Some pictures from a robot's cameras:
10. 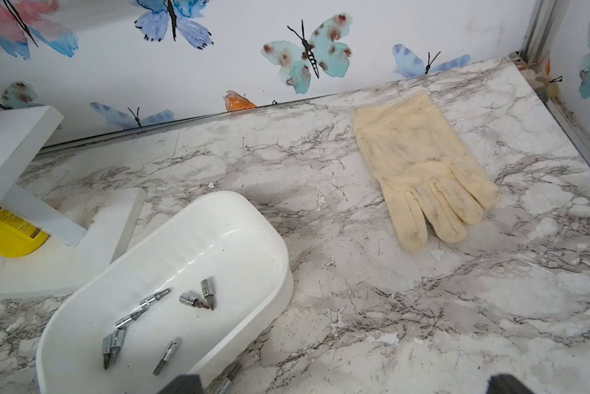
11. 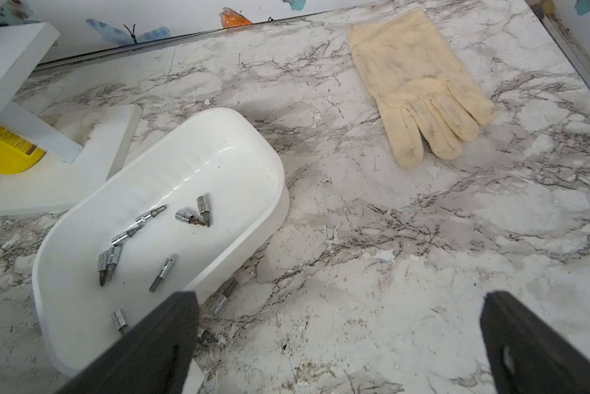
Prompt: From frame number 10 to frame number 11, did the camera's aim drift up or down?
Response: down

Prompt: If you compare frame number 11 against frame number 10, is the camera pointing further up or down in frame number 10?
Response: up

